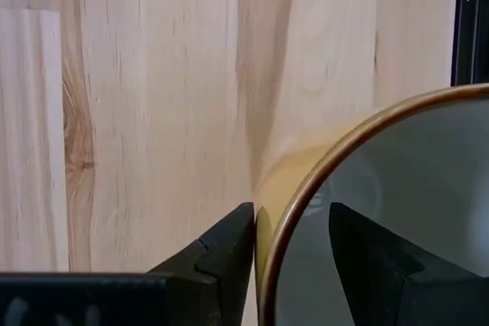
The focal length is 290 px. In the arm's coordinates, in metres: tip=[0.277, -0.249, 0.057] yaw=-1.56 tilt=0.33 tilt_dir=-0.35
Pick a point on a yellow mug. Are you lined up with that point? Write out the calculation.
Yellow mug: pixel (465, 134)
Spot straight below the gripper: (273, 192)
Error right in the picture: about 0.054 m
Error up in the picture: about 0.029 m
Picture right, in the arm's axes = (cos(yaw), sin(yaw)) = (cos(-1.56), sin(-1.56)) = (0.011, -1.000)
Picture up, in the arm's axes = (-sin(yaw), cos(yaw)) = (1.000, 0.011)
Move = error right * picture right + error up * picture up = 0.054 * (0.011, -1.000) + 0.029 * (1.000, 0.011) = (0.030, -0.054) m
Goal = tip + move = (0.277, -0.249) + (0.030, -0.054) = (0.307, -0.303) m
Distance to move = sqrt(0.030^2 + (-0.054)^2) = 0.062 m
Lined up (within 0.02 m)? 0.062 >= 0.02, so no
